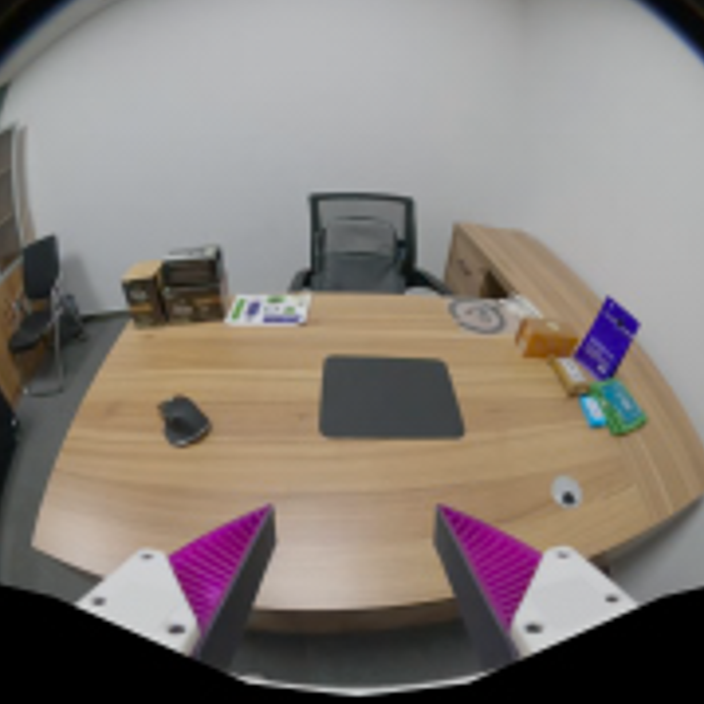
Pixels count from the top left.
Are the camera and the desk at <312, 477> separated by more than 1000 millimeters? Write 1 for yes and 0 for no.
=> 0
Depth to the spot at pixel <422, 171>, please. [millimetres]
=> around 1687 millimeters
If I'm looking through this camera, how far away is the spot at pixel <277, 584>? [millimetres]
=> around 362 millimeters
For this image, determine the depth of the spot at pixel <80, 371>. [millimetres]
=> around 1632 millimeters
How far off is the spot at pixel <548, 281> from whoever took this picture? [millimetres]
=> around 1145 millimeters
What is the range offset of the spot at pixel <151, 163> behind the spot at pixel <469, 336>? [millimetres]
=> around 664 millimeters
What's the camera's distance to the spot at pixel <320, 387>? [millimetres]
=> around 644 millimeters
